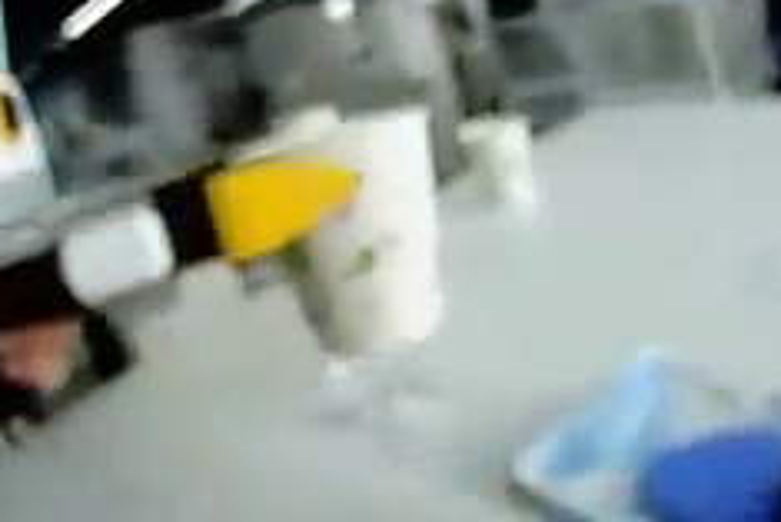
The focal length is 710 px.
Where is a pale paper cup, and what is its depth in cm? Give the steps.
Location: (367, 284)
Opposite edges: (353, 117), (370, 353)
Span in the image = √((370 - 353)² + (353 - 117)²) = 237 px
Actual span ≈ 8.6 cm
Depth = focal length · actual span / span in the image = 710 · 8.6 / 237 = 25.8 cm
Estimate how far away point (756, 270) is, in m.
0.438
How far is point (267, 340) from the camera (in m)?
0.574
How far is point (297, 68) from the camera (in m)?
4.787
